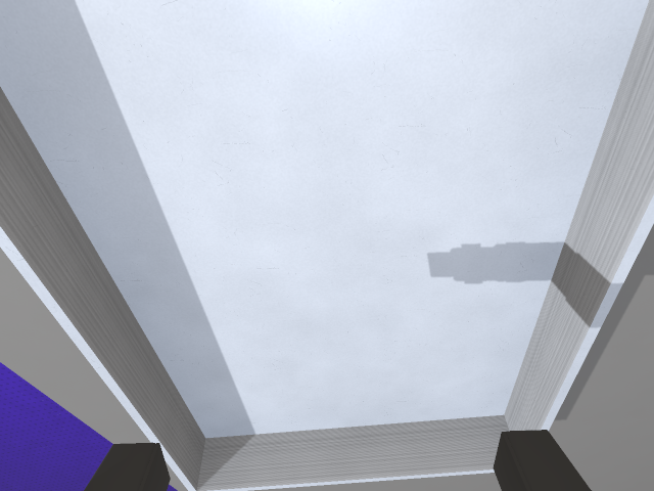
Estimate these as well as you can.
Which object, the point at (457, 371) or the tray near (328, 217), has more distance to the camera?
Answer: The point at (457, 371), I'd say.
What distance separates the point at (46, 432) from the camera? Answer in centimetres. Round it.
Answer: The camera is 169 centimetres from the point at (46, 432).
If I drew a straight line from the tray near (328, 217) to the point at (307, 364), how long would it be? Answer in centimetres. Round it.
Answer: Approximately 9 centimetres.
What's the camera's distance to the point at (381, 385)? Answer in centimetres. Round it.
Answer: Roughly 22 centimetres from the viewpoint.
